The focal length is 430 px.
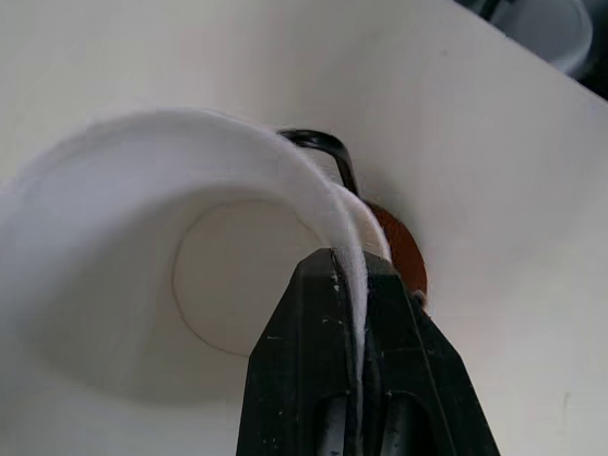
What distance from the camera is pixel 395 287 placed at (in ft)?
0.24

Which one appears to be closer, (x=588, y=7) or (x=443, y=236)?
(x=443, y=236)

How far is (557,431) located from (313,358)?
210mm

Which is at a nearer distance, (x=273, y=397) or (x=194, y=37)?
(x=273, y=397)

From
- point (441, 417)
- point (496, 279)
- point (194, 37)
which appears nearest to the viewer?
point (441, 417)

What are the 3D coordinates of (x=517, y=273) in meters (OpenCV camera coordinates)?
(0.114, 0.024, 0.231)

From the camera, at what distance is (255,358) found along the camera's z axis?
0.06 meters

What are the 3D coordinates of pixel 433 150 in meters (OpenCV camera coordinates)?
(0.077, -0.046, 0.256)

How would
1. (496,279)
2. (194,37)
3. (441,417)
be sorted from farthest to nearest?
(194,37), (496,279), (441,417)

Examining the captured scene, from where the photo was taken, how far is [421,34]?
0.28 meters

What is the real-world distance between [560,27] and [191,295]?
0.39 meters

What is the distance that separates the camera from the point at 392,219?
0.792 ft

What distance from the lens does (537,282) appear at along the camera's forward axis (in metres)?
0.23

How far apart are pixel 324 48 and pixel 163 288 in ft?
0.68

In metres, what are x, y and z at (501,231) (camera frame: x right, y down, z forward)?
(0.108, 0.002, 0.237)

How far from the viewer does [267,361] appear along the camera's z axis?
0.06 metres

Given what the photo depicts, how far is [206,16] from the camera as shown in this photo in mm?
312

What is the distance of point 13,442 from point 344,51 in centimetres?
27.0

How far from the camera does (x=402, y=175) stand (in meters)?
0.26

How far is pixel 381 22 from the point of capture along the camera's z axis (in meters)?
0.28

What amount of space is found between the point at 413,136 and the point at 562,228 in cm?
9.6

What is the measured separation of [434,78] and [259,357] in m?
0.25

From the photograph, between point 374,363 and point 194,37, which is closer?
point 374,363
